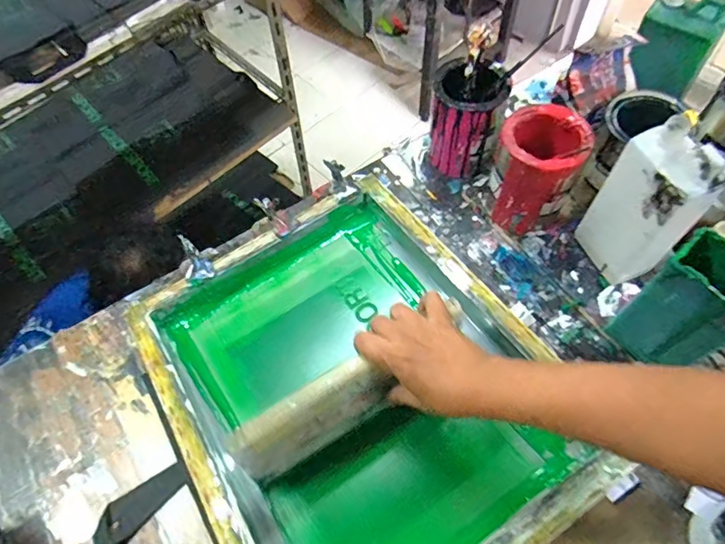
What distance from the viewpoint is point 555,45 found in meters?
2.15

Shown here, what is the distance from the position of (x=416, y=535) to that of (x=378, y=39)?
181.5 cm

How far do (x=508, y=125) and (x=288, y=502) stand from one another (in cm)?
52.6

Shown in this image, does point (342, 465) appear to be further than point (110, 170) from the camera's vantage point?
No

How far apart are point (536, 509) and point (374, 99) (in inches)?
73.02

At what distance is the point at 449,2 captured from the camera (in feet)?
6.00

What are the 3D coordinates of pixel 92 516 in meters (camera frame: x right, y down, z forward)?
(-0.317, 0.286, 0.563)

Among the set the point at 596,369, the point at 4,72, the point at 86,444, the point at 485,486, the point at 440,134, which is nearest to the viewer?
the point at 596,369

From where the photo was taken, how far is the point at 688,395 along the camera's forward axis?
0.34 metres

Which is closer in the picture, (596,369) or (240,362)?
(596,369)

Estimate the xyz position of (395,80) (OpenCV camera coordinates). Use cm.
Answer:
(15.1, -88.2, 221.3)

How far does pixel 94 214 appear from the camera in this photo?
4.131 ft

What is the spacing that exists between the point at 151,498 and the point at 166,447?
0.06 metres

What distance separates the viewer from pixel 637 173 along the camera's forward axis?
1.773ft

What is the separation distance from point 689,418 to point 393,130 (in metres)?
1.89

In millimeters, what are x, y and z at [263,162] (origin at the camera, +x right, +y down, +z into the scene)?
(-378, -420, 1844)

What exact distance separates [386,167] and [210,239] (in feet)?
3.32

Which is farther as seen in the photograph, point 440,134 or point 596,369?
point 440,134

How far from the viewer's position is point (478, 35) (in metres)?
0.68

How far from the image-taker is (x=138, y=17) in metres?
0.97

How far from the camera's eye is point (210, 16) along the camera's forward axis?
253.9 centimetres

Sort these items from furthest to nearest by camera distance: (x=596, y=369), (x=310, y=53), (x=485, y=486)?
(x=310, y=53) > (x=485, y=486) > (x=596, y=369)

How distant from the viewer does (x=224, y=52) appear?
159.9cm
